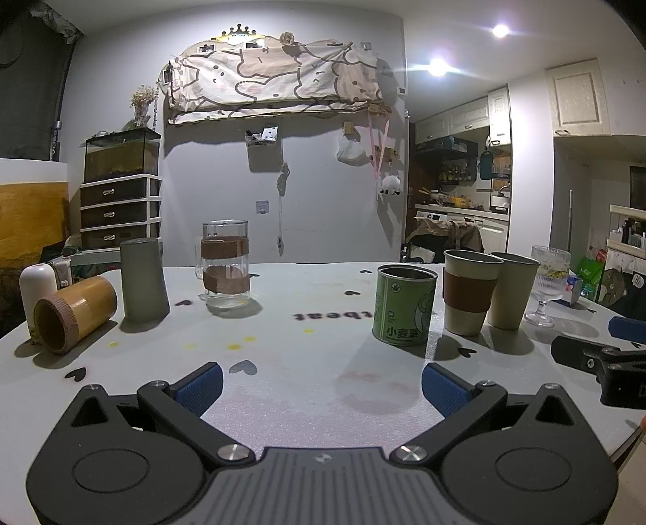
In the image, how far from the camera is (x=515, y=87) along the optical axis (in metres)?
1.464

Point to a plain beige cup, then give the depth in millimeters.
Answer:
(512, 290), 361 millimeters

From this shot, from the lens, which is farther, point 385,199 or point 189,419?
point 385,199

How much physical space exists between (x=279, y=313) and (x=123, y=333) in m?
0.225

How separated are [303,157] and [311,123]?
0.162m

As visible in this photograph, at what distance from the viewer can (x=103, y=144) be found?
2.896 ft

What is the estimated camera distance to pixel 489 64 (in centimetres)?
134.1

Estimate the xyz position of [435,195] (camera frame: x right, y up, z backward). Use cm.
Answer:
(128.3, 112.1, -311.2)

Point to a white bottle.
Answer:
(37, 283)

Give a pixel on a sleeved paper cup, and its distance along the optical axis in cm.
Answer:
(469, 292), 34.4 cm

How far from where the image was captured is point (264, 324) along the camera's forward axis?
1.299 feet

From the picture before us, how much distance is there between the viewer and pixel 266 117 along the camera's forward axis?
3.682 ft

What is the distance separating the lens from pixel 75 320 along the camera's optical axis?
270 millimetres

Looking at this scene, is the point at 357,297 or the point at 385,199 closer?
the point at 357,297

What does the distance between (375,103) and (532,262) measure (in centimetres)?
111.5

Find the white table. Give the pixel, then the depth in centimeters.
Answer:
(307, 355), 32.0 centimeters

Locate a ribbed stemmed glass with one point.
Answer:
(548,283)

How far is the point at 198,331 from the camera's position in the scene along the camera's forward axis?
0.365 metres

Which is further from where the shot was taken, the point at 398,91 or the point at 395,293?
the point at 398,91

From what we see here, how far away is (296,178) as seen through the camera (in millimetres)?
1244

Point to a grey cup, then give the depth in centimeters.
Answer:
[143,280], 37.5 centimeters

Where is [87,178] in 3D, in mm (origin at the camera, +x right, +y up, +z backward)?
(-971, 481, -898)

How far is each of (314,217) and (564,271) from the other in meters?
1.084
